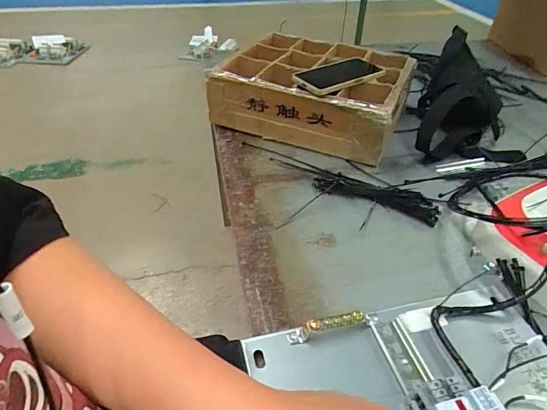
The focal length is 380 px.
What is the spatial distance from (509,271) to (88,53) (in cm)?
263.9

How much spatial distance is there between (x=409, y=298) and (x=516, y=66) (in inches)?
36.19

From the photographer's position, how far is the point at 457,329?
0.413 metres

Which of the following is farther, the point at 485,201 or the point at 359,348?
the point at 485,201

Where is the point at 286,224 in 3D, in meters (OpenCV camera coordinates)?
(0.018, 0.028, 0.543)

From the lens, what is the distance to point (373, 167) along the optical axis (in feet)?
2.157

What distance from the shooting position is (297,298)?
450mm

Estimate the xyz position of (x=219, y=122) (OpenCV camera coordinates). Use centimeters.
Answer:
(-10.4, -16.0, 73.1)

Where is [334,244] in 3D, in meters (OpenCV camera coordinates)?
(0.083, 0.054, 0.517)

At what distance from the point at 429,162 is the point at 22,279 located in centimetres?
65.3

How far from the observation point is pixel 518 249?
47.7 cm

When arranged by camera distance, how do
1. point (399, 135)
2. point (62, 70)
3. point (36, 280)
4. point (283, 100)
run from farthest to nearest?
1. point (62, 70)
2. point (399, 135)
3. point (283, 100)
4. point (36, 280)

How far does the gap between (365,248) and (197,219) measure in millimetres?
1079

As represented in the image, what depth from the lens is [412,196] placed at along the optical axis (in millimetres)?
567

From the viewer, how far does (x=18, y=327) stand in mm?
118

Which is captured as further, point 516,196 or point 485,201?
point 485,201

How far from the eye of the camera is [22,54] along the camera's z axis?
2312 mm

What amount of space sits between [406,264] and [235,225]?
0.784ft

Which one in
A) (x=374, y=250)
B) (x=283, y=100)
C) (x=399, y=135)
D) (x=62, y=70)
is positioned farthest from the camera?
(x=62, y=70)

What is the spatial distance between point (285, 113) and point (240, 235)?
0.256 metres

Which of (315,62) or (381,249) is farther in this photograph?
(315,62)

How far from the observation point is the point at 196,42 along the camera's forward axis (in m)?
2.614

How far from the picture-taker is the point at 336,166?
657 millimetres
